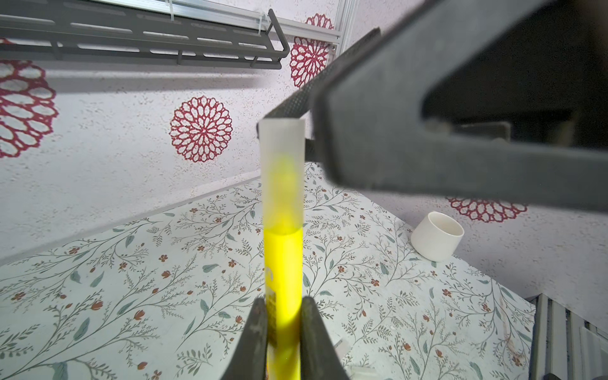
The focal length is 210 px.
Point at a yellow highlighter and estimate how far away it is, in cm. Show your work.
Location: (275, 194)
Edge pixels: (264, 249), (302, 249)
Span in the image = 302 − 264 = 38 px
Physical span ≈ 1.4 cm
Depth = focal length × physical span / span in the image = 210 × 1.4 / 38 = 7.7 cm
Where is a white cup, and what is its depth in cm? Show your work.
Location: (438, 234)
Edge pixels: (423, 256), (450, 217)
Span in the image = √((450 − 423)² + (256 − 217)²) = 47 px
Physical span ≈ 11.6 cm
Depth = focal length × physical span / span in the image = 210 × 11.6 / 47 = 51.8 cm
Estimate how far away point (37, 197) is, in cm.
41.2
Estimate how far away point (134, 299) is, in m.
0.38
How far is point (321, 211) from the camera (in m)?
0.64
